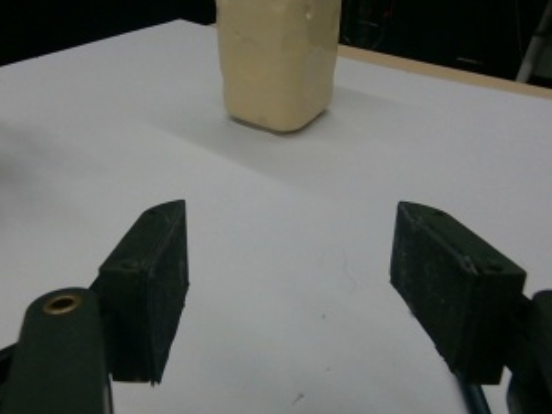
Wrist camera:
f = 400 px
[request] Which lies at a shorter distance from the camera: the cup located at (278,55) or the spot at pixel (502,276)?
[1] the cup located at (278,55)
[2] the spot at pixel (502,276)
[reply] 2
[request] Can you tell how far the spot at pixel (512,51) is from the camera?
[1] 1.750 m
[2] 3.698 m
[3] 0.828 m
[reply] 1
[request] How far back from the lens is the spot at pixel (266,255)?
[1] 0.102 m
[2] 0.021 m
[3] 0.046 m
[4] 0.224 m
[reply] 4
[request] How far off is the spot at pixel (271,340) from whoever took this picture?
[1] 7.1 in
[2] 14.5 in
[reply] 1
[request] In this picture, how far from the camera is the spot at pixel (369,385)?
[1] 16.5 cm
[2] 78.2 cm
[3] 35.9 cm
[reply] 1
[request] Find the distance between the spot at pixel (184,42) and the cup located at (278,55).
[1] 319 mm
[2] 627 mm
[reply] 1
